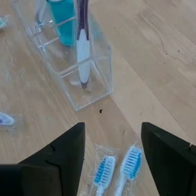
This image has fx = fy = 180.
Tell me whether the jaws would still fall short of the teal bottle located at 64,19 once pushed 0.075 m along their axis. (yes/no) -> Yes
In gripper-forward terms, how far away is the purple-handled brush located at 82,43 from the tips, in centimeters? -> 9.8 cm
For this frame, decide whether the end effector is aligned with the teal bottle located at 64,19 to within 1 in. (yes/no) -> No
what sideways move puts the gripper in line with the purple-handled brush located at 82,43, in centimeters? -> 2.5 cm left
